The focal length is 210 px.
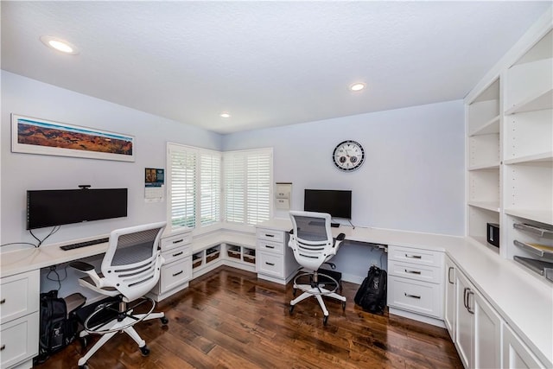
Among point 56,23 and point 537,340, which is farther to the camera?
point 56,23

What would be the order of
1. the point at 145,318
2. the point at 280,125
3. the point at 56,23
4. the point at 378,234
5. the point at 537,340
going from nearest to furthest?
the point at 537,340
the point at 56,23
the point at 145,318
the point at 378,234
the point at 280,125

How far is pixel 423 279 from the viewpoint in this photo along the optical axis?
7.18 feet

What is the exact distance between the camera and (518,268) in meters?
1.55

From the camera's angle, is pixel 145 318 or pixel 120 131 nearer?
pixel 145 318

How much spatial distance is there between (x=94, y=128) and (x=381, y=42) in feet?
10.2

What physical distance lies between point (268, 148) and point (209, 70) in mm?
2080

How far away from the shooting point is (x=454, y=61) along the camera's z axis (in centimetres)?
172

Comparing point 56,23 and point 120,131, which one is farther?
point 120,131

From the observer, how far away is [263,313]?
2.41 metres

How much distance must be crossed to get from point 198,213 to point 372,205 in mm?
2895

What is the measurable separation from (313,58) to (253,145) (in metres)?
2.46

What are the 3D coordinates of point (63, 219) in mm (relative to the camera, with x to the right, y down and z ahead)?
(-2206, 358, 2156)

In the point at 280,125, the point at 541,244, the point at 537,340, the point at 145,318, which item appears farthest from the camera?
the point at 280,125

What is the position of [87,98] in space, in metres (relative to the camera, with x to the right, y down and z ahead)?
(-2.19, -0.99, 2.42)

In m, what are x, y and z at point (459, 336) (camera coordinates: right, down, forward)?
(1.51, 1.25, 1.72)

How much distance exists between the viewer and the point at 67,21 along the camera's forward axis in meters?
1.28

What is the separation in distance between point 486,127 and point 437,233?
1326 mm

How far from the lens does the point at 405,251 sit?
229 centimetres

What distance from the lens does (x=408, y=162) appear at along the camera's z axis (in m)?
2.80

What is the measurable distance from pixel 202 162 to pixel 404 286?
11.6ft

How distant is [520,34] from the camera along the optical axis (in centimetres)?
141

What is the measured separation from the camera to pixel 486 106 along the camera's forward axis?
229 centimetres
